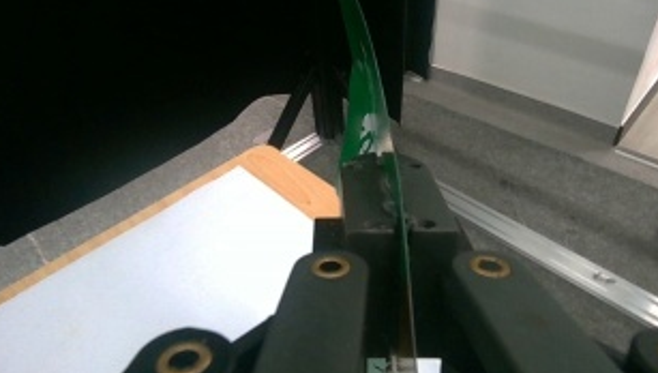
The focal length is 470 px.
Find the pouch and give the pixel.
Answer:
[365, 91]

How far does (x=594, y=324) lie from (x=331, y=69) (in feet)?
3.47

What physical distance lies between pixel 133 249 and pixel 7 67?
2.729ft

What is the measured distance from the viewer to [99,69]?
3.995 feet

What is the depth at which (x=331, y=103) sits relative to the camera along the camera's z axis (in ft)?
5.45

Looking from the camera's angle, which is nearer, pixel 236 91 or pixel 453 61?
pixel 236 91

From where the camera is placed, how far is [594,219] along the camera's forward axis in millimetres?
1313

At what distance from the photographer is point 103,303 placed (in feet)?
1.53

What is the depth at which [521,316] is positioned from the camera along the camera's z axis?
2.38 inches

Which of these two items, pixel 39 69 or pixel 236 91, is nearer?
pixel 39 69

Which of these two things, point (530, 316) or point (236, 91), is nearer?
point (530, 316)

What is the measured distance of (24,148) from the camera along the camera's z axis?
1.20 meters

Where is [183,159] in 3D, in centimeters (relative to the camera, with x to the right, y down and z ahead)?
(-52.1, -9.8, 168.0)

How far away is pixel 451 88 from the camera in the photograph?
1.88 meters

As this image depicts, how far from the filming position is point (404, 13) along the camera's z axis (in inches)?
48.39

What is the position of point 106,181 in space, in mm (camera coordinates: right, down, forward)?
(-680, -18, 1438)

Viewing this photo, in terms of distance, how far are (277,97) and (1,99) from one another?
1013 millimetres

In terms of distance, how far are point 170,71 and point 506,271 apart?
1.43 metres
